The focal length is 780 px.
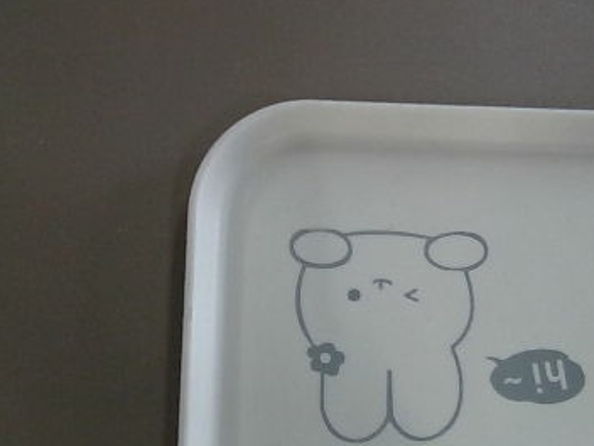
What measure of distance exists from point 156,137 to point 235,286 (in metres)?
0.052

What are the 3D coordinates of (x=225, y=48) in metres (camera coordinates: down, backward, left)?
(-0.055, -0.254, 0.022)

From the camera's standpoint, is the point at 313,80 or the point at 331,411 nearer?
the point at 331,411

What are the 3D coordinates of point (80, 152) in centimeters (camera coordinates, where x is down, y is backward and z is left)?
(-2.1, -24.4, 6.5)

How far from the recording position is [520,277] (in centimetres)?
23.7

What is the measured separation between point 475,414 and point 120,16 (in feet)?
0.539

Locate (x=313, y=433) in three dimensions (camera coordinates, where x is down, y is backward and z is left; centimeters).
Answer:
(6.1, -22.2, -0.5)

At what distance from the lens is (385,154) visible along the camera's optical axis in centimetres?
24.5

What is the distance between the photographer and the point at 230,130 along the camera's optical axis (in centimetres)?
23.5

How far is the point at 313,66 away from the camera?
25.4cm

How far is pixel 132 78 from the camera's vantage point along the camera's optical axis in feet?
0.823

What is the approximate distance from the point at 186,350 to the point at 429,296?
0.074 meters

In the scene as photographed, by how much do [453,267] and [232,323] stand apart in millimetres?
69

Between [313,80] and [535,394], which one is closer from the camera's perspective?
[535,394]

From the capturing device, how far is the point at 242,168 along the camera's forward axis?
0.783 ft

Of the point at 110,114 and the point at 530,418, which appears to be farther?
the point at 110,114

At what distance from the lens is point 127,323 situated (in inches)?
9.07

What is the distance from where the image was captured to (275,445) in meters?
0.221

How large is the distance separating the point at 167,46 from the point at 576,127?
13.1 cm

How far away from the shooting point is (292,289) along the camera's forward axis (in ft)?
0.766

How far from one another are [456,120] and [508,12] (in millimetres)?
46
